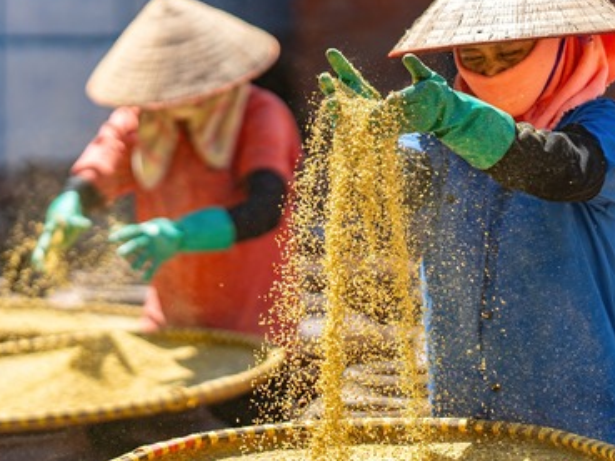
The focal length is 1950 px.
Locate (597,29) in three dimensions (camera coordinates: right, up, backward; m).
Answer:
(0.53, 0.37, -3.56)

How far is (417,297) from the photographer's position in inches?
157

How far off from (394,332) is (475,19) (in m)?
0.88

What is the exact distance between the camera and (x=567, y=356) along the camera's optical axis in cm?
365

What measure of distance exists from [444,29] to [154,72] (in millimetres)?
2422

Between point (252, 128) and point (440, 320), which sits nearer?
point (440, 320)

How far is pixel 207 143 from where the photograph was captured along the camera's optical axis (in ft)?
19.5

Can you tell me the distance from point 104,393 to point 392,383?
0.90 meters

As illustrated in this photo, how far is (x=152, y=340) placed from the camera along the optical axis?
541 centimetres

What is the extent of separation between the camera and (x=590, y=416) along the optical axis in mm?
3646

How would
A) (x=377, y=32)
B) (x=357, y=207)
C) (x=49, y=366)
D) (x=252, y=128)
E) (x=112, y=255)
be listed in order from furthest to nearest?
(x=377, y=32) → (x=112, y=255) → (x=252, y=128) → (x=49, y=366) → (x=357, y=207)

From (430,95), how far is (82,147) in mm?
9196

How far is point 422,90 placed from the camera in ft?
10.4

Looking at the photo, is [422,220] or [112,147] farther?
[112,147]

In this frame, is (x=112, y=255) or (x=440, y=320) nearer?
(x=440, y=320)

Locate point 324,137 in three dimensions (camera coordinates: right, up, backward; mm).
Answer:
(31, 172, -3598)

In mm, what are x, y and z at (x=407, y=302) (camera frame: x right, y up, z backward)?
(184, -132, -3583)

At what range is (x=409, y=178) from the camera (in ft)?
12.3

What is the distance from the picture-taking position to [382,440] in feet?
12.0

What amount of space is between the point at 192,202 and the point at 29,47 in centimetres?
661

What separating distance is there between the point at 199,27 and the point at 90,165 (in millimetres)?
543

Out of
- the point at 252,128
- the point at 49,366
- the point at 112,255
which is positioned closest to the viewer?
the point at 49,366

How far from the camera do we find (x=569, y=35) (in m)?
3.60
